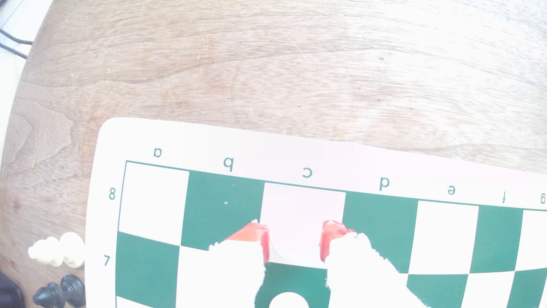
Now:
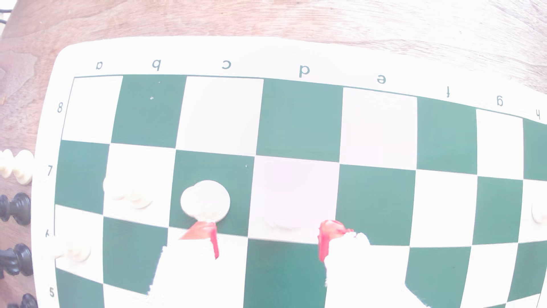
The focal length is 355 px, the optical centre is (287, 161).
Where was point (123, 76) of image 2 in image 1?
[189, 172]
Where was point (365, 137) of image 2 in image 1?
[433, 247]
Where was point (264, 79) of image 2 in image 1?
[346, 193]
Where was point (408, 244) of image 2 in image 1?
out of view
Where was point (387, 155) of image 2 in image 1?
[449, 261]
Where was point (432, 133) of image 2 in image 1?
[487, 237]
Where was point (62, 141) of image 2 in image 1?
[120, 233]
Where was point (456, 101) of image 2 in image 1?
[509, 205]
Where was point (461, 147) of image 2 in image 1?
[508, 246]
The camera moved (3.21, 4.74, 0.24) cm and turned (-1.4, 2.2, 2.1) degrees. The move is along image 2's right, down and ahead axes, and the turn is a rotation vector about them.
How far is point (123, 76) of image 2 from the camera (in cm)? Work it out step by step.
In image 1: (189, 172)
Lens distortion: too large to triangulate
Depth ≈ 16.0 cm
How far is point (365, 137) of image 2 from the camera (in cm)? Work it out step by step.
In image 1: (433, 247)
Lens distortion: too large to triangulate
Depth ≈ 15.8 cm
